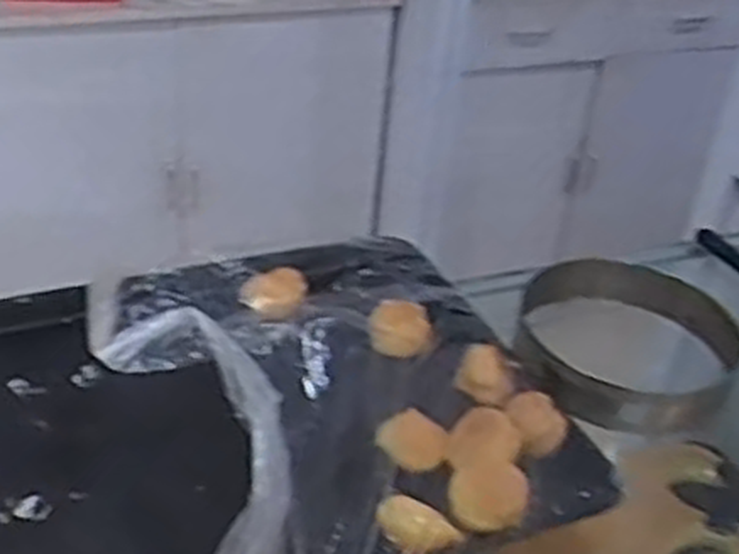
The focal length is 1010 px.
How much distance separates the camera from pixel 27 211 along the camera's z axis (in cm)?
184.7

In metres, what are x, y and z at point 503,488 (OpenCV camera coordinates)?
(0.098, 0.155, 0.740)

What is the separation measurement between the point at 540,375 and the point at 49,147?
3.949ft

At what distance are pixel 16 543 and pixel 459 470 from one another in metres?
0.325

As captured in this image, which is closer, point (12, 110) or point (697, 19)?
point (12, 110)

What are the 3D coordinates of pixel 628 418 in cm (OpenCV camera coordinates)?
(21.7, 11.8, 84.7)

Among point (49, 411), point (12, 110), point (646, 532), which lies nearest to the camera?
point (49, 411)

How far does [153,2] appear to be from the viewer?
1.796 metres

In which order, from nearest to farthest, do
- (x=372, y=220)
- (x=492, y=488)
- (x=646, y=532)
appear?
1. (x=492, y=488)
2. (x=646, y=532)
3. (x=372, y=220)

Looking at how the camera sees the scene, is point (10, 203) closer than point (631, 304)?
No

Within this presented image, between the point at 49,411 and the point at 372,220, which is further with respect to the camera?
the point at 372,220

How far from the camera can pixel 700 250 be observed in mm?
1113

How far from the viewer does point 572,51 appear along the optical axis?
1.935 metres

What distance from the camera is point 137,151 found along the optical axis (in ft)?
5.936

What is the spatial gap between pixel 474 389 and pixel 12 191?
4.070ft

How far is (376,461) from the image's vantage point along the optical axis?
0.776 m

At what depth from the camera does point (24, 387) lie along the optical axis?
0.840m

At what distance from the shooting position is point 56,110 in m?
1.736

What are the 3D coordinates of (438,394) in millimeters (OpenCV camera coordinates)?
(58, 97, 838)

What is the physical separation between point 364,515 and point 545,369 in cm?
22.8

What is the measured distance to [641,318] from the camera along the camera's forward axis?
1059 mm

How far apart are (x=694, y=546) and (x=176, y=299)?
0.672 meters

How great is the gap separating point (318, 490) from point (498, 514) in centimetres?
13.1
